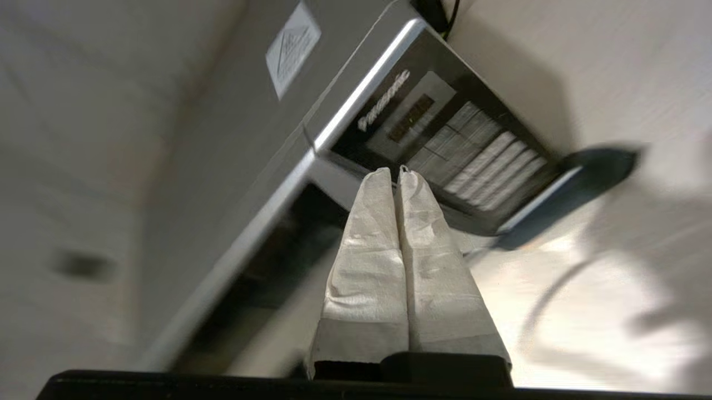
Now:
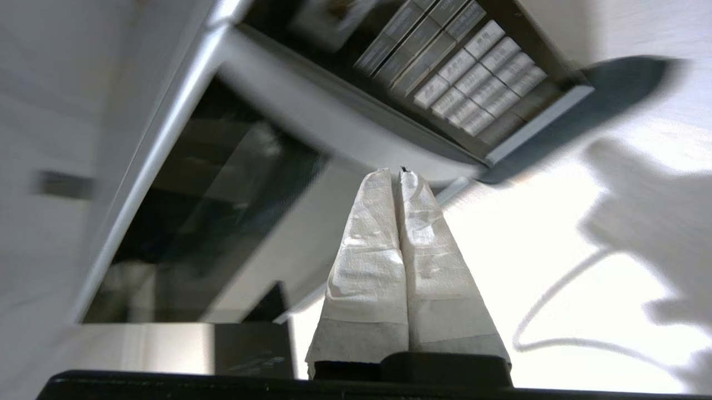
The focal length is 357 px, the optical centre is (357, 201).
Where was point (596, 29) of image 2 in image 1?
[574, 122]
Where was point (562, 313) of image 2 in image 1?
[587, 364]
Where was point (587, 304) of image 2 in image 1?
[608, 353]
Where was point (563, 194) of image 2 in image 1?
[571, 257]
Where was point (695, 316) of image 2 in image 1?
[703, 357]
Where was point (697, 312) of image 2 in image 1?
[704, 354]
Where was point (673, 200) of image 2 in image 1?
[663, 258]
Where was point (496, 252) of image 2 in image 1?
[519, 312]
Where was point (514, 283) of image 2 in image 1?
[540, 339]
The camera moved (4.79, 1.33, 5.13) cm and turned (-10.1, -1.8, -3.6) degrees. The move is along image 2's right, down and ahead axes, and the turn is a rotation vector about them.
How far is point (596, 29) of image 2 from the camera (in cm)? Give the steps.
In image 1: (574, 122)
Lens distortion: small
With the camera's turn undone = (574, 122) rotated by (10.1, 1.8, 3.6) degrees = (609, 66)
Shift in y = 66 − 29 = 37 px
Pixels from centre = 66 − 201 = -135 px
Depth = (focal length × move down − pixels from centre × move ahead) / shift = (357 × 1.33 − (-135) × 5.13) / 37 = (474.81 − (-692.55)) / 37 = 1167.36 / 37 = 31.6 cm
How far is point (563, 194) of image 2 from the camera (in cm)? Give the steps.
In image 1: (571, 257)
Lens distortion: small
With the camera's turn undone = (571, 257) rotated by (10.1, 1.8, 3.6) degrees = (581, 208)
Shift in x = 581 − 563 = 18 px
Pixels from centre = 581 − 357 = 224 px
Depth = (focal length × move right − pixels from centre × move ahead) / shift = (357 × 4.79 − 224 × 5.13) / 18 = (1710.03 − 1149.12) / 18 = 560.91 / 18 = 31.2 cm
